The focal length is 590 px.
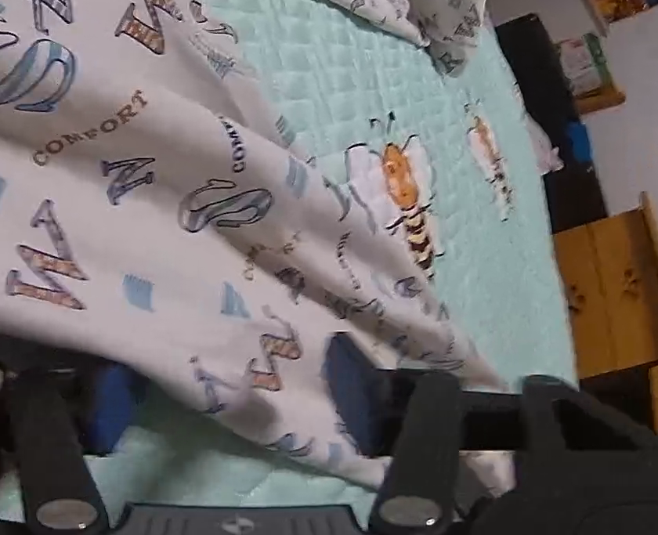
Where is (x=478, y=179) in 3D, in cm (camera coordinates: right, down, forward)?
(15.2, -8.5, 57.2)

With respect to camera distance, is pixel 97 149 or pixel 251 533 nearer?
pixel 251 533

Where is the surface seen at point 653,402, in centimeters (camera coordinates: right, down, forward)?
(77.6, 33.2, 120.4)

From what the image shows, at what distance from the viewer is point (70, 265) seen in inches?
5.30

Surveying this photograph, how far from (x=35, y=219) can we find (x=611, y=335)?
4.753 ft

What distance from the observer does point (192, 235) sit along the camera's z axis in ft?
0.584

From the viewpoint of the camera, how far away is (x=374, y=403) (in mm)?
107

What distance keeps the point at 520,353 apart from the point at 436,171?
8.44 inches

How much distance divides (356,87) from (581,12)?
263.1 centimetres

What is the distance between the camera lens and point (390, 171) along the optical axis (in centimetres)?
35.7

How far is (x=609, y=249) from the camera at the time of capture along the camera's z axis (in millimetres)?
1431

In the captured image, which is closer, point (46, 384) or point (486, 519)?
point (486, 519)

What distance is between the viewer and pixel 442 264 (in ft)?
1.303

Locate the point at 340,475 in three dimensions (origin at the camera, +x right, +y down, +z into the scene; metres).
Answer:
(0.006, 0.077, 0.207)

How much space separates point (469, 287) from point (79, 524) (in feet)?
1.339

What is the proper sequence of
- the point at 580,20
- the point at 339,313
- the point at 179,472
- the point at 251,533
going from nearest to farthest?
the point at 251,533 < the point at 179,472 < the point at 339,313 < the point at 580,20

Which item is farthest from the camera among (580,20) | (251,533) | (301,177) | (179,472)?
(580,20)

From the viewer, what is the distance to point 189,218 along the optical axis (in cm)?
17.7

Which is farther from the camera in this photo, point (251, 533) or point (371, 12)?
point (371, 12)

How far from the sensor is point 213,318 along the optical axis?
0.175m

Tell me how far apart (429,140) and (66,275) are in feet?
1.205

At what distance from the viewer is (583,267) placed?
4.764ft

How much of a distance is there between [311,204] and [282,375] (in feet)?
0.202
